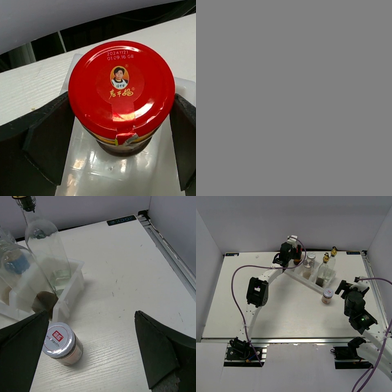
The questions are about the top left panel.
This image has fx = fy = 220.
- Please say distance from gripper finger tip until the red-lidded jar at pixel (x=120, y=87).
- Looks like 2 cm.
